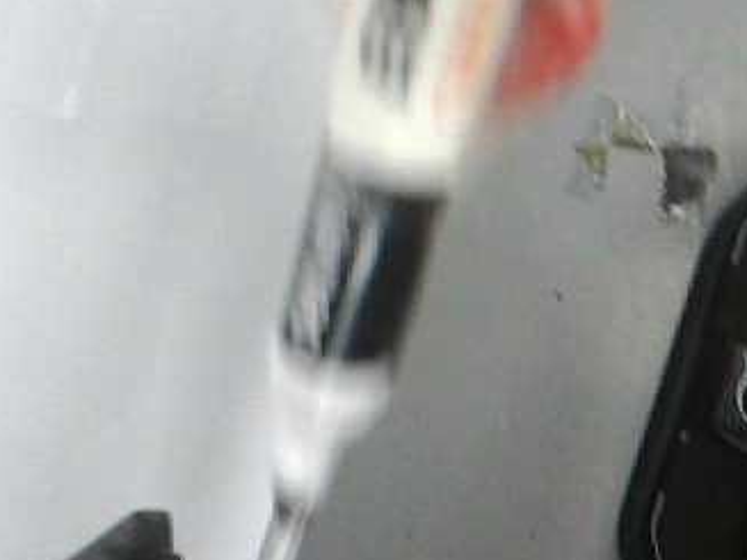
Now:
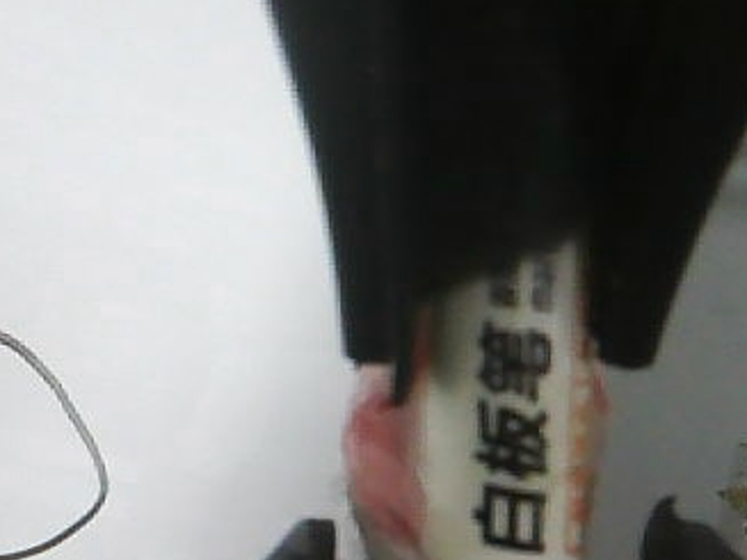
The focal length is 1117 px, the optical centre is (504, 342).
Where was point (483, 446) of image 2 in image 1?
moved
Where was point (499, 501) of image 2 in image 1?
moved
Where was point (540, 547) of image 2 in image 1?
moved
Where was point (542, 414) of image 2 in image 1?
moved
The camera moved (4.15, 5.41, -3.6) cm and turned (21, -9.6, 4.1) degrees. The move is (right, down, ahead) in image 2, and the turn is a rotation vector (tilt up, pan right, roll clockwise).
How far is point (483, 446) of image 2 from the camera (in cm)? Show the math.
Match in image 1: it moved, so can't triangulate
Depth ≈ 10.5 cm
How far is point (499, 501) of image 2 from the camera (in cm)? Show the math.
Match in image 1: it moved, so can't triangulate
Depth ≈ 10.6 cm
